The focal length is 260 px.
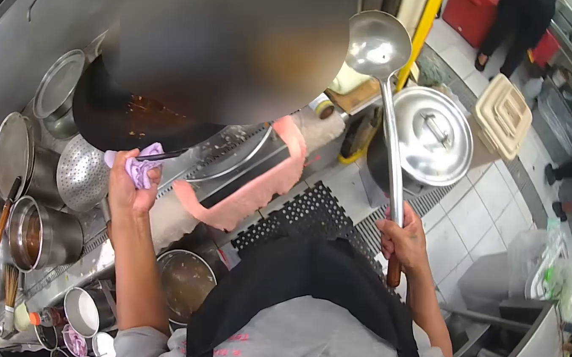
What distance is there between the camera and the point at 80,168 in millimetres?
665

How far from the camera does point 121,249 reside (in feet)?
1.061

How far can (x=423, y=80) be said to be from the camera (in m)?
1.411

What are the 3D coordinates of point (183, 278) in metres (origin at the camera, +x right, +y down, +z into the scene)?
(-0.361, 0.358, 0.828)

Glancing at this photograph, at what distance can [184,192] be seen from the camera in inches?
24.21

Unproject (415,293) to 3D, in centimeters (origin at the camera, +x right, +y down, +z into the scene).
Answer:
(23.0, 19.8, 38.3)

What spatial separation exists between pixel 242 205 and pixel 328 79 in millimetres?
471

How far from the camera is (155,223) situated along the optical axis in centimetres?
59.8

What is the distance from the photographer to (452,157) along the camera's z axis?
74.8cm

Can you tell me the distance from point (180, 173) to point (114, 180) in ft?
1.192

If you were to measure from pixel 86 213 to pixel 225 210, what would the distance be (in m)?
0.474

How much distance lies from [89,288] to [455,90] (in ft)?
7.255

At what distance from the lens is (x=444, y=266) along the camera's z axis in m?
1.240

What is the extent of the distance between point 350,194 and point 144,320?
3.922 feet

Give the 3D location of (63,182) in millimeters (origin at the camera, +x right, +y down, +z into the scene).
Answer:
(-726, 14, 624)

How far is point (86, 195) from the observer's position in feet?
2.139

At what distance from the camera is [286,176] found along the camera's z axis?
0.728 meters
